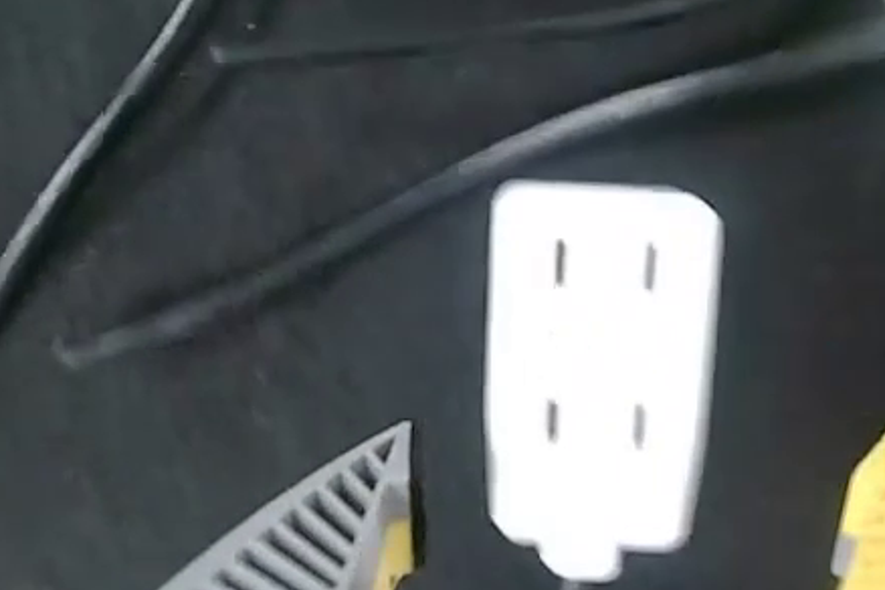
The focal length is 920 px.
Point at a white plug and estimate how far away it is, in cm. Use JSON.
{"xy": [605, 271], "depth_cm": 12.2}
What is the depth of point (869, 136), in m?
0.14
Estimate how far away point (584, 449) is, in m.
0.13
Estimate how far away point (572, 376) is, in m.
0.12
